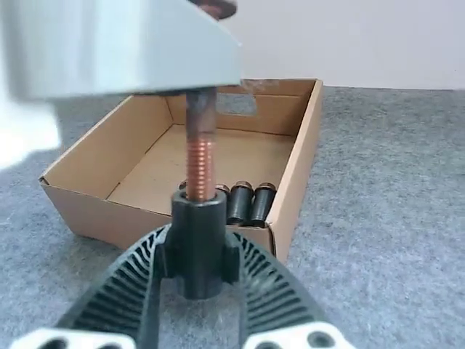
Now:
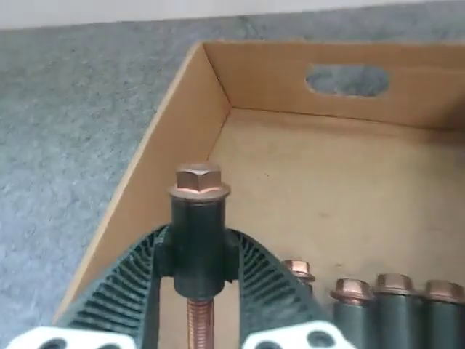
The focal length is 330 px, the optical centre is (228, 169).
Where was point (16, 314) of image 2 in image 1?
out of view
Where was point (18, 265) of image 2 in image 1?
out of view
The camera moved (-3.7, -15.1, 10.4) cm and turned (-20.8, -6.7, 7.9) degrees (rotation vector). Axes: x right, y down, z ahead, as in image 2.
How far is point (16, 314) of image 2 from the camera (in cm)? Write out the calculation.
In image 1: out of view, so can't triangulate
Depth ≈ 26.4 cm
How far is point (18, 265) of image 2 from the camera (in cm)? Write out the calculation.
In image 1: out of view, so can't triangulate
Depth ≈ 29.1 cm
